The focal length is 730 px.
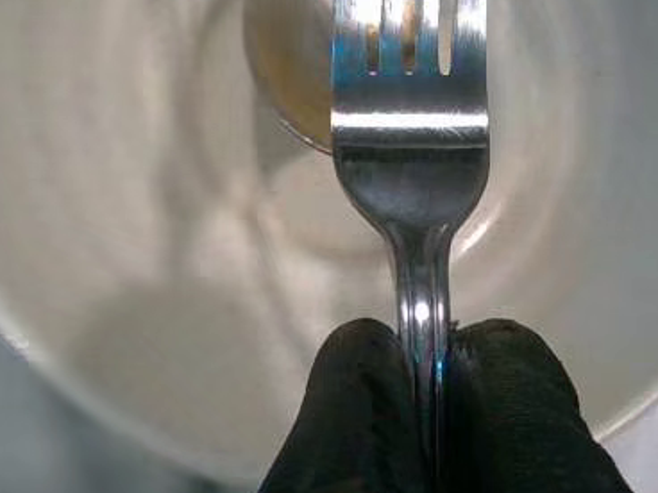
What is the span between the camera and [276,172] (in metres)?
0.16

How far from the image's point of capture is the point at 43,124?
13.6 cm

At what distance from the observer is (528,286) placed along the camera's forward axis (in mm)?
160

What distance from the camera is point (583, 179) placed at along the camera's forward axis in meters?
0.16

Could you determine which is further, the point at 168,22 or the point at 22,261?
the point at 168,22

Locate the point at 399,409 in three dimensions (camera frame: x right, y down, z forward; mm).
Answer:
(7, 17, 74)

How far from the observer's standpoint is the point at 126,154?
0.15 meters

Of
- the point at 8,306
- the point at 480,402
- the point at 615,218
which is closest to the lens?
the point at 480,402

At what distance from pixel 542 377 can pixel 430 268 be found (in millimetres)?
33

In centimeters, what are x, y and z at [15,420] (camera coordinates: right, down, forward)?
(-7.2, 4.0, 16.9)

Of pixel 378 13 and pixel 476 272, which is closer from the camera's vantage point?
pixel 378 13

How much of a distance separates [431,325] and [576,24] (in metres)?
0.10

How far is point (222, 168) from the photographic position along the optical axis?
160 millimetres

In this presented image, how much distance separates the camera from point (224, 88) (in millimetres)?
163

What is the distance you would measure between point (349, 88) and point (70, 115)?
58 mm

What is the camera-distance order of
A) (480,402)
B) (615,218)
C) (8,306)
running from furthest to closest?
(615,218)
(8,306)
(480,402)

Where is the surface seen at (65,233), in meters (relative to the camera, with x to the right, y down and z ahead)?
(-0.046, -0.002, 0.130)

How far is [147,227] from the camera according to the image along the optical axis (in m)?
0.15

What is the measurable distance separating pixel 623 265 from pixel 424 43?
0.210 ft

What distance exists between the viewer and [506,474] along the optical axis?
0.212 ft

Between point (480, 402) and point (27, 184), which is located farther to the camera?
point (27, 184)

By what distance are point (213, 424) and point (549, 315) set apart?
7.5cm

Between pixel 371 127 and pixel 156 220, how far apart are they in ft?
0.18
